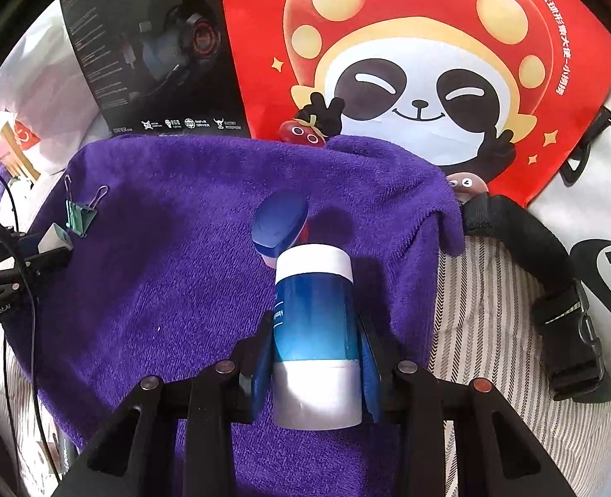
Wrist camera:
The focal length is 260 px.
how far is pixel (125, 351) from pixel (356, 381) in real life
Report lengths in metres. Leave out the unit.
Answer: 0.134
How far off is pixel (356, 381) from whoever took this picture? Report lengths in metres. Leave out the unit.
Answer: 0.085
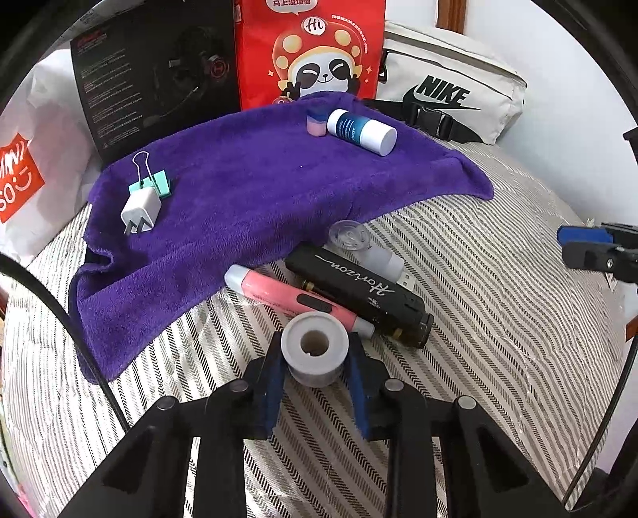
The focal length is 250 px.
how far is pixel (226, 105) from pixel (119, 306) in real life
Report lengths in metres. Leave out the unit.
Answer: 0.291
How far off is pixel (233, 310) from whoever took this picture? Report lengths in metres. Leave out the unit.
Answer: 0.137
